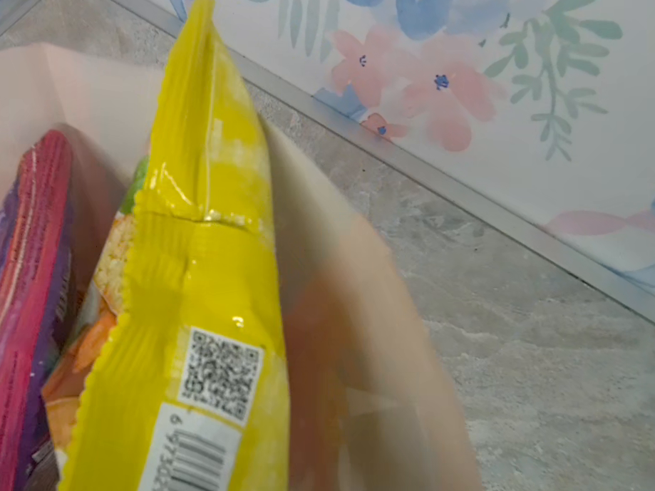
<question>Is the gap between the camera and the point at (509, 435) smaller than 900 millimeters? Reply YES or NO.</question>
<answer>YES.</answer>
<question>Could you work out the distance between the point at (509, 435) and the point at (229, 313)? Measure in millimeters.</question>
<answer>roughly 374 millimeters</answer>
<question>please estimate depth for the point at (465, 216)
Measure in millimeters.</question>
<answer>About 489 millimeters from the camera.</answer>
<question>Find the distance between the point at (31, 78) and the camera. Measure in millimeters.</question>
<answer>126 millimeters, roughly.</answer>
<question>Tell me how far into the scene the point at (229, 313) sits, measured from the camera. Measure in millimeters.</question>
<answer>Roughly 87 millimeters.</answer>
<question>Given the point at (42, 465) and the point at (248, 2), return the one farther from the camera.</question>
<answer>I'd go with the point at (248, 2).</answer>
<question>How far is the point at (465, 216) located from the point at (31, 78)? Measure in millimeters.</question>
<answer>About 411 millimeters.</answer>
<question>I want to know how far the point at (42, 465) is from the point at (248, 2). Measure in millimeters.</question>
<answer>Close to 477 millimeters.</answer>
